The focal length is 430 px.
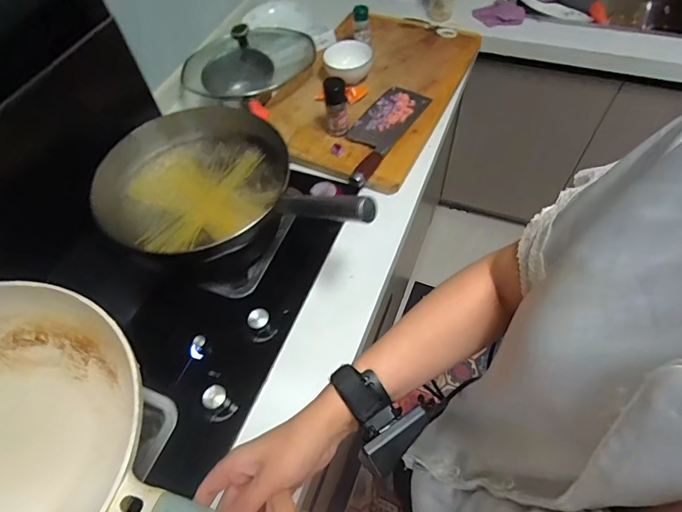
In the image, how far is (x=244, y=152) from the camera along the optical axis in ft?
2.602

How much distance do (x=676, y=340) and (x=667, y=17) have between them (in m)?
1.369

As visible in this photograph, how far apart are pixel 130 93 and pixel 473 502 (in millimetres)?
853

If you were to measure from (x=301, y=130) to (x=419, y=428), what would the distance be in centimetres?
68.4

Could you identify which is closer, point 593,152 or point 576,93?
point 576,93

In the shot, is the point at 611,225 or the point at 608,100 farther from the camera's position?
the point at 608,100

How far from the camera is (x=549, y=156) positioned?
4.635ft

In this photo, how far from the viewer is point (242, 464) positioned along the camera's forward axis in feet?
1.162

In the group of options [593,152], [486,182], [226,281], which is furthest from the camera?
[486,182]

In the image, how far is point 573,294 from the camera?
9.73 inches

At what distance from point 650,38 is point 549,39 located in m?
0.215

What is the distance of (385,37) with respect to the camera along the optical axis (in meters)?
1.020

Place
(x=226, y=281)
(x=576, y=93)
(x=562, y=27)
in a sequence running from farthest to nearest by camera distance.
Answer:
1. (x=576, y=93)
2. (x=562, y=27)
3. (x=226, y=281)

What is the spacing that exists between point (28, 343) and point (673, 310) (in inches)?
23.05

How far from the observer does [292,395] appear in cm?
69.3

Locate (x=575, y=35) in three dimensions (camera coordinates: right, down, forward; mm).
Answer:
(559, -525, 1017)

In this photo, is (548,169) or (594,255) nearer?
(594,255)

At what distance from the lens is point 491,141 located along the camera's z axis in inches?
54.86

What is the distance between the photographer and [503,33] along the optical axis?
1.043 metres

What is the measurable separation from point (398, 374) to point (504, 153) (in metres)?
1.241

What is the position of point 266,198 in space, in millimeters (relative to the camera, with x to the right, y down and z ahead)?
(-127, -97, 727)

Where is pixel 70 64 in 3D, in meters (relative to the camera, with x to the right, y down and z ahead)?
(-0.463, -0.328, 0.733)

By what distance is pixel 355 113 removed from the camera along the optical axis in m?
0.929
